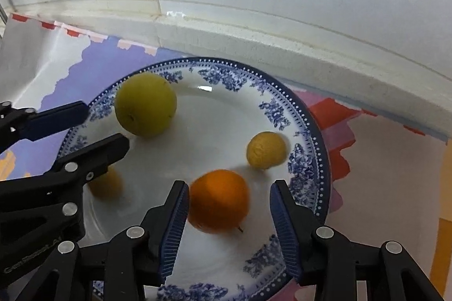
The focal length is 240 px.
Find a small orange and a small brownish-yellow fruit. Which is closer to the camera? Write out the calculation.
Small orange: at (218, 195), depth ≈ 10.8 cm
Small brownish-yellow fruit: at (266, 151), depth ≈ 15.5 cm
Depths: 10.8 < 15.5
Closer: small orange
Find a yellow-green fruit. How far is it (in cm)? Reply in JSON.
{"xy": [146, 102], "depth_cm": 16.5}
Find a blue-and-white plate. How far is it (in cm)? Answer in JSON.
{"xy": [225, 275], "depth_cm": 12.5}
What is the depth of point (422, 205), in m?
0.14
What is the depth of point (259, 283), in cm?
11.8
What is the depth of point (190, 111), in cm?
20.3
